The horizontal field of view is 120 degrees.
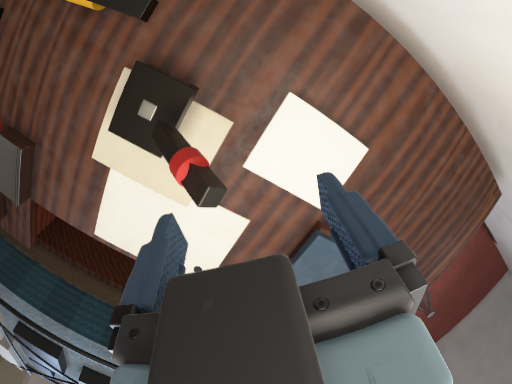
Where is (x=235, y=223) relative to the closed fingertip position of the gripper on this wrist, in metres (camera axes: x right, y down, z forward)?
(-0.043, 0.062, 0.414)

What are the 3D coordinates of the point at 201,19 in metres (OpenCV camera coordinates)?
(-0.104, -0.328, 0.377)

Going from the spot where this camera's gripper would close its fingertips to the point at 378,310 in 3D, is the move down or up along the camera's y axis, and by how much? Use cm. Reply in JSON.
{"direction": "down", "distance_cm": 1.9}

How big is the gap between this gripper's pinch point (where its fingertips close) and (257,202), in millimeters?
397

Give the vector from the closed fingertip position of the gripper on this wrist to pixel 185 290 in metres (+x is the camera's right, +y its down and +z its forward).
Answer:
(-0.011, 0.010, -0.107)

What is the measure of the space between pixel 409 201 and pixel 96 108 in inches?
31.99

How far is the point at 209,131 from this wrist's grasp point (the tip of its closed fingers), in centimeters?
35.4

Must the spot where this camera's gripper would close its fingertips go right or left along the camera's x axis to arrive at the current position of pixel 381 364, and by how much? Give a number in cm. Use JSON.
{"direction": "right", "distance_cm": 3.4}

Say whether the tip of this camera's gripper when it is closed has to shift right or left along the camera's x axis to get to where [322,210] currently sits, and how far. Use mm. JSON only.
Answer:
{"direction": "right", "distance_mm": 49}

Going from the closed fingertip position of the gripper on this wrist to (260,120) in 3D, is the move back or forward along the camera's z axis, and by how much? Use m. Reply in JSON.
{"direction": "forward", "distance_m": 0.317}

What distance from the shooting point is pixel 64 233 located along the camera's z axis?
48.82 inches

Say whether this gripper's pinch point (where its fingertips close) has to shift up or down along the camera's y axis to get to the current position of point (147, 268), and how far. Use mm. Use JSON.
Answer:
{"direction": "down", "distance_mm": 25}

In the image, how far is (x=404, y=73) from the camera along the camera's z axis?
1.431 ft

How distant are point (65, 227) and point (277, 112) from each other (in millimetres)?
1602

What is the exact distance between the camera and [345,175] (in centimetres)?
52.5

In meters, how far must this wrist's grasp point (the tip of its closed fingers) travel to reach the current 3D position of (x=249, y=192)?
0.385

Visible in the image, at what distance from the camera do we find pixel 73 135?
45.0 cm

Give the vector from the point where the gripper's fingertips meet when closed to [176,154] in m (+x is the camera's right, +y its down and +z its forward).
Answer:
(-0.087, -0.056, 0.113)

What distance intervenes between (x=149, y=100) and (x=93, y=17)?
10.54 inches

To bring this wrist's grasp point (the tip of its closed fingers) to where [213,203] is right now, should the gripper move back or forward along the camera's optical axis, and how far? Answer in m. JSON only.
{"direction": "forward", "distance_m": 0.103}
